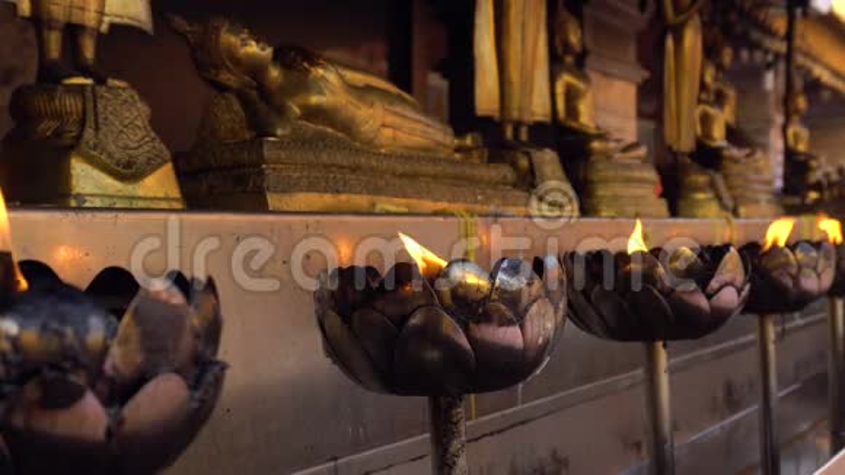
Depth-wise, the lotus-shaped oil lamp at pixel [656, 290] or the small golden statue at pixel [325, 139]: which comes first? Answer: the lotus-shaped oil lamp
The lotus-shaped oil lamp at pixel [656, 290] and the soot-blackened metal bowl at pixel [443, 325]: distance (meters)? Answer: 0.36 meters
If you measured from the camera, would the spot at [175, 0] or the spot at [420, 287] be closer? Answer: the spot at [420, 287]
depth from camera for the soot-blackened metal bowl at pixel [443, 325]
Measure in meters. Answer: 1.15 meters
